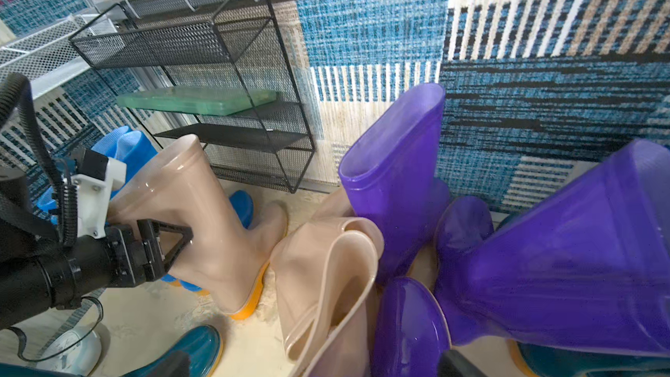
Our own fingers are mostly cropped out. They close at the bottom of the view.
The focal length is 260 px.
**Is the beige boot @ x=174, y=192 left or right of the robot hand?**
Pretty sure it's left.

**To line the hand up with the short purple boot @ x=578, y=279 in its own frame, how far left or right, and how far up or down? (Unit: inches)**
Go 8.1 inches to the right and 1.6 inches down.

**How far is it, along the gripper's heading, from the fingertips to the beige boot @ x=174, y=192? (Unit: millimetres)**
About 242 millimetres, forward only.

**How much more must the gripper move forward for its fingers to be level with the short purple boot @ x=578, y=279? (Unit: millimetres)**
102 millimetres more.

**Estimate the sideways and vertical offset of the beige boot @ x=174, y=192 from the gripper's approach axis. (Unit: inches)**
To center the beige boot @ x=174, y=192 on the tool axis, the gripper moves 6.9 inches to the left and 1.1 inches down.

